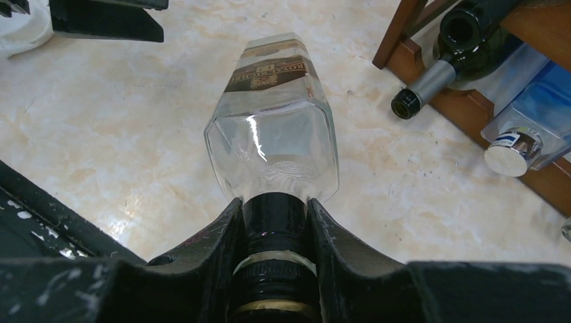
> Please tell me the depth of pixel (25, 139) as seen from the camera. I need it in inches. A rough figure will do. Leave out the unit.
12
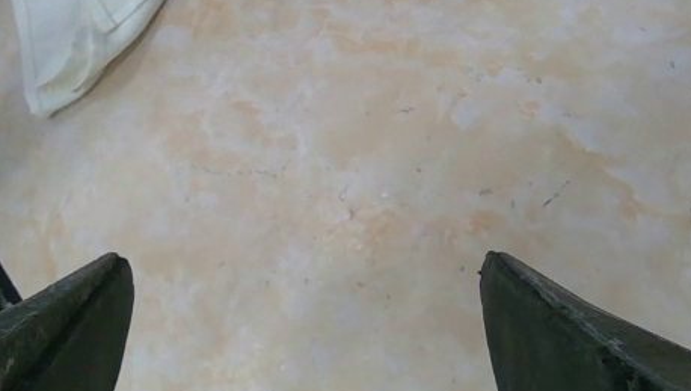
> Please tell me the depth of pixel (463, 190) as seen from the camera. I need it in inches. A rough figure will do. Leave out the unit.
12
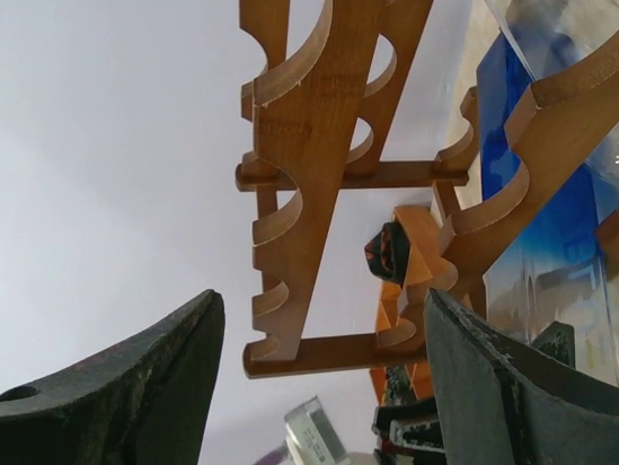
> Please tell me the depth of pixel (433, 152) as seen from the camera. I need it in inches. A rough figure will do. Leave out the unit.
26
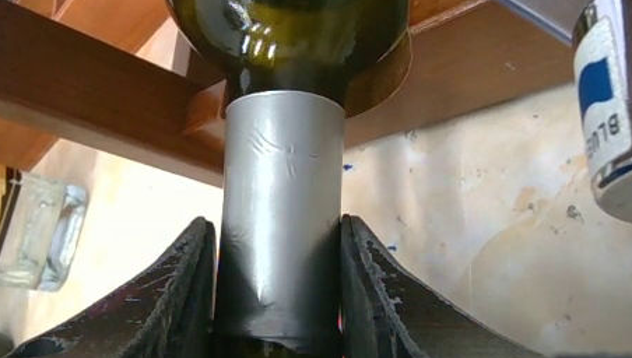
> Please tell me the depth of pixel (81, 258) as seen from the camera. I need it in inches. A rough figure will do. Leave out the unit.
13
